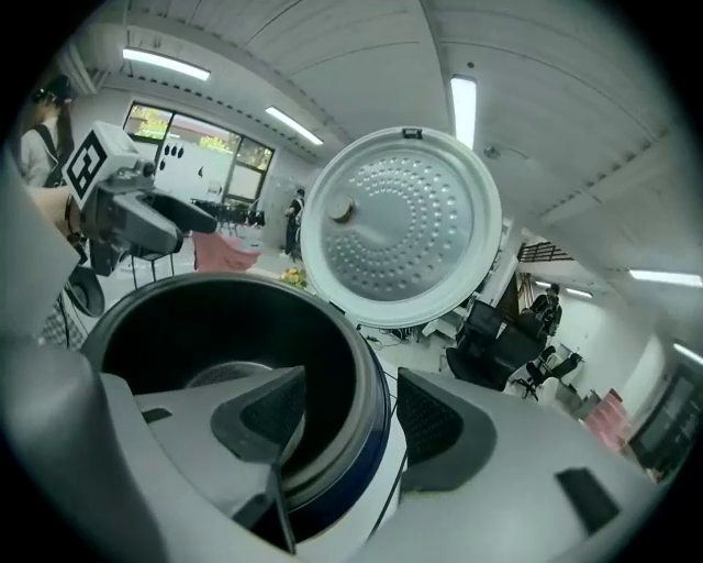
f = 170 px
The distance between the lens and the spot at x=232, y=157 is 274.6 centimetres.
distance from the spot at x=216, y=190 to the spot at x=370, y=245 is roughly 424.2 centimetres
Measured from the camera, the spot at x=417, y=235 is 17.9 centimetres away.
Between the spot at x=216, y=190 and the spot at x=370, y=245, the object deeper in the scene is the spot at x=216, y=190.
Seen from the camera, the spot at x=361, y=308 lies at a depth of 20.4 centimetres.
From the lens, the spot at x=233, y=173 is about 296.9 centimetres away.
